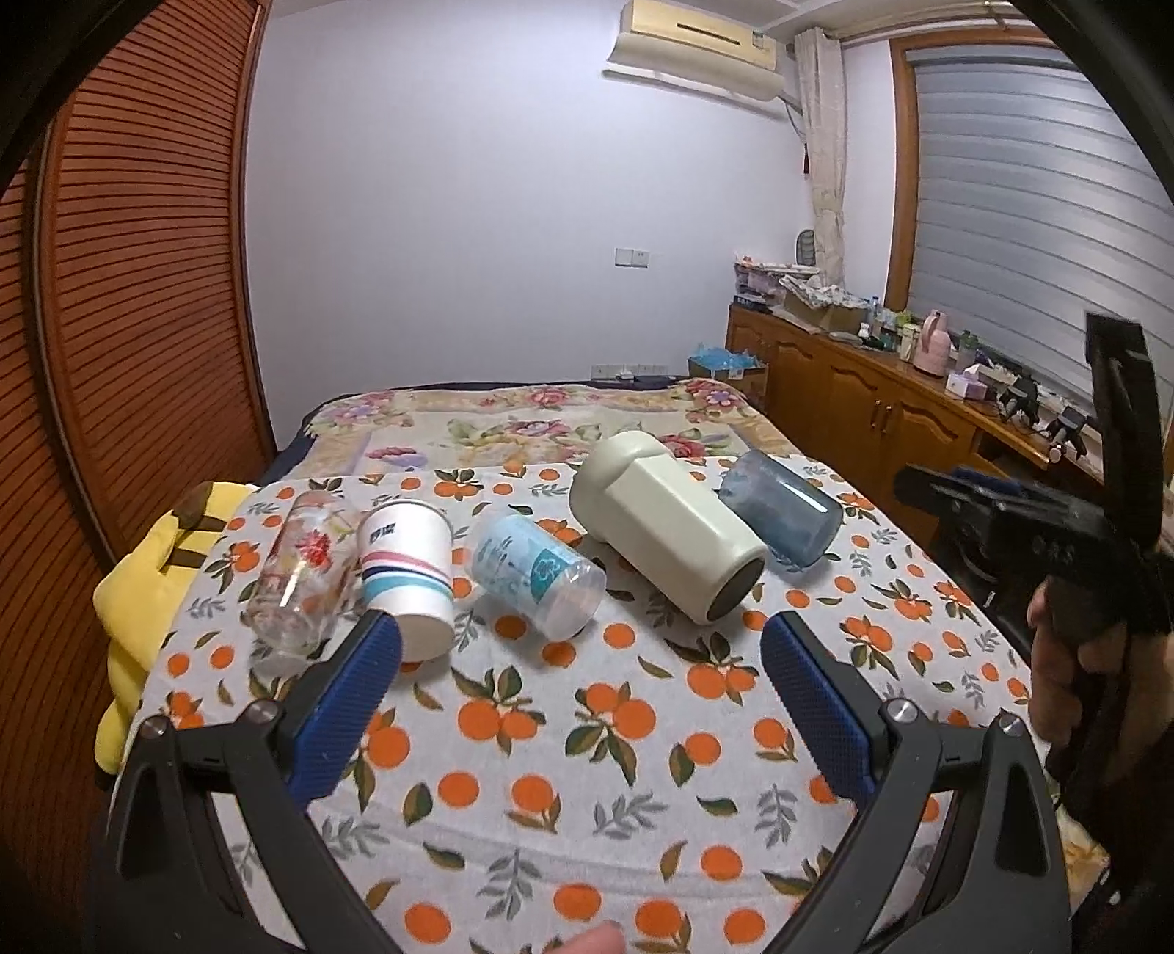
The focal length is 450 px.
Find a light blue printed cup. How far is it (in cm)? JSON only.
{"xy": [531, 573], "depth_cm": 25.5}
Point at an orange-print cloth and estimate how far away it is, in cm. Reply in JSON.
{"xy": [557, 734], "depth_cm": 21.4}
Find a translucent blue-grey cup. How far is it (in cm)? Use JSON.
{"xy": [782, 514], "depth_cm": 33.7}
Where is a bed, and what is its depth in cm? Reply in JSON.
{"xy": [588, 808], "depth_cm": 17.8}
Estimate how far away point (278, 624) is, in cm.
21.4
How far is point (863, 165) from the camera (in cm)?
145.5
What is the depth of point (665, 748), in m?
0.209
